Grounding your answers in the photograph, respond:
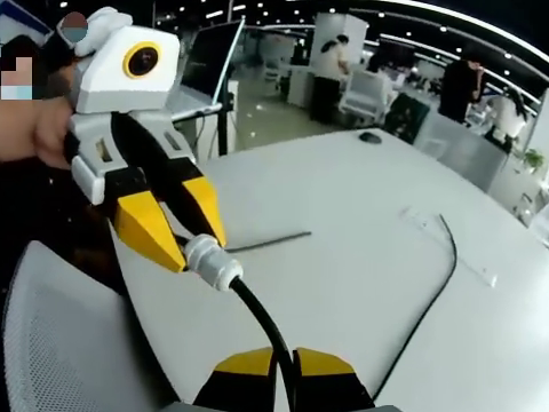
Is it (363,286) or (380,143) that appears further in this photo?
(380,143)

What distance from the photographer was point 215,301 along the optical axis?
32.0 cm

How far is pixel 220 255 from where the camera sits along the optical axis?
0.400 feet

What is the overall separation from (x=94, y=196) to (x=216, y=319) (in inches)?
9.75

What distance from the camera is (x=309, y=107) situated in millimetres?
3766

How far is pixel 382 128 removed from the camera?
93.82 inches

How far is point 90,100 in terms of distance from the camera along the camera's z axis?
118mm

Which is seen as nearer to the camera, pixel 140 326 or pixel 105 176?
pixel 105 176

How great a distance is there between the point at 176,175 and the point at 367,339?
31.6cm

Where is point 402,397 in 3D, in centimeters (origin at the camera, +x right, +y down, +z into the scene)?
(17.0, 24.6, 21.0)

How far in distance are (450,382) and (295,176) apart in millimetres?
565

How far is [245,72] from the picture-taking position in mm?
4766

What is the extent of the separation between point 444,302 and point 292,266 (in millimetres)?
296

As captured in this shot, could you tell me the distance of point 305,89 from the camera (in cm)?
369.8

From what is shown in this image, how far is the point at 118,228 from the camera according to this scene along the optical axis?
0.387ft

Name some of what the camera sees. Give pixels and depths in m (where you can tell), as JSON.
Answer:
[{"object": "cable", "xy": [262, 316]}, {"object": "gland", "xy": [214, 262], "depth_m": 0.119}]

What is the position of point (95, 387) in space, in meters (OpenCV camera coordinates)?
(-0.198, 0.188, 0.150)

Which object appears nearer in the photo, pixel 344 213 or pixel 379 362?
pixel 379 362
